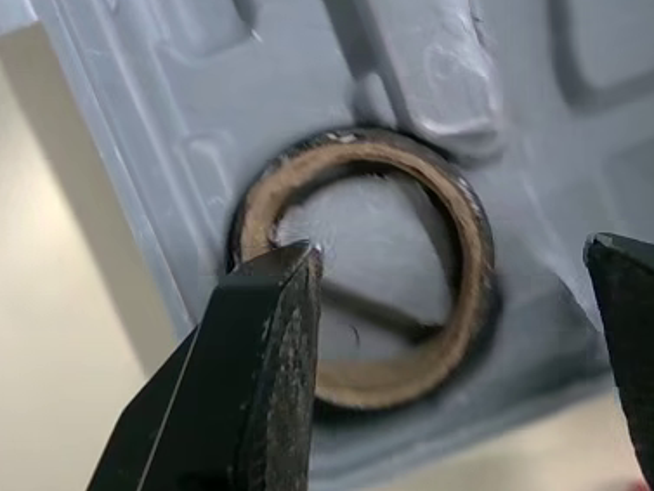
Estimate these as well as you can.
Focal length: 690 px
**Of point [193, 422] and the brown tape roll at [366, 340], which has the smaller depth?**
Point [193, 422]

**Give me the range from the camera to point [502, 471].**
4.6 in

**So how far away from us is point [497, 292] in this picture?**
4.2 in

